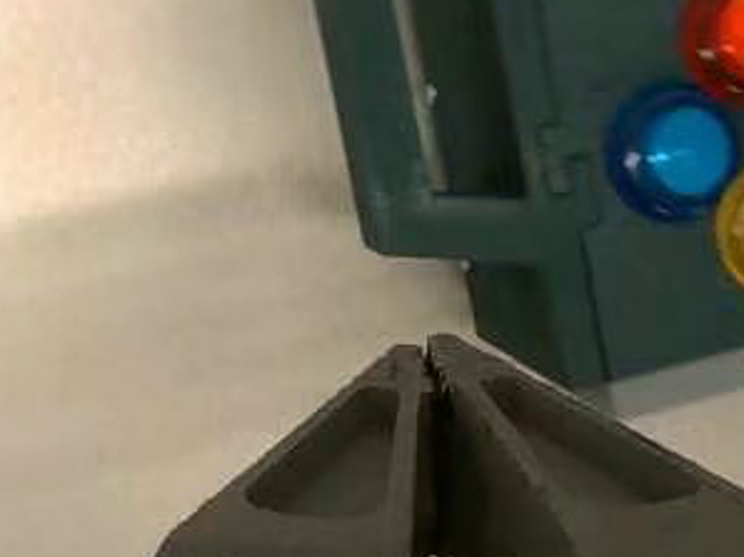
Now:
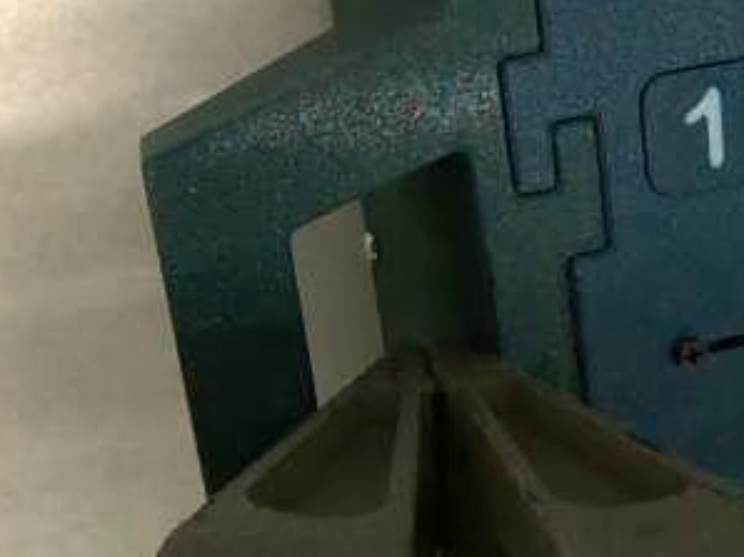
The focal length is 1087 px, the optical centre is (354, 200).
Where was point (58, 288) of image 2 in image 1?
out of view
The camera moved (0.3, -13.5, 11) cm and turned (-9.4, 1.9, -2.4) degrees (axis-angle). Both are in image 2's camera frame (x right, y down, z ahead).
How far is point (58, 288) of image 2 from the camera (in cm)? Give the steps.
In image 1: out of view, so can't triangulate
Depth by eye ≈ 18.6 cm
